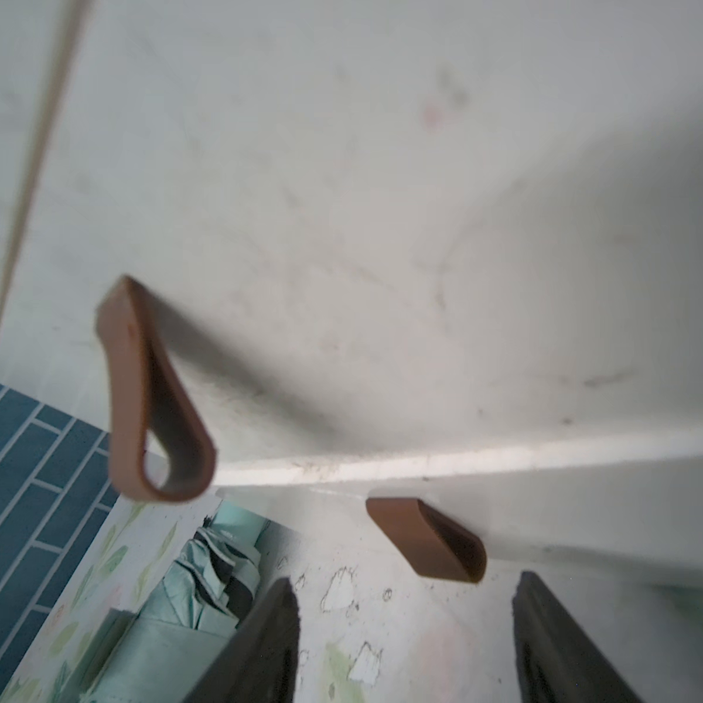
1. The brown handle near x=152, y=403: how far above or below the gripper axis, as the wrist camera sees it in cm? A rough figure will do.
up: 6
2. Is the brown handle near x=152, y=403 left or right of the robot hand?
left
3. Work out how far the brown handle near x=152, y=403 is from the camera's viewpoint. In cm, please. A rough figure will do. Leave out the unit.
6
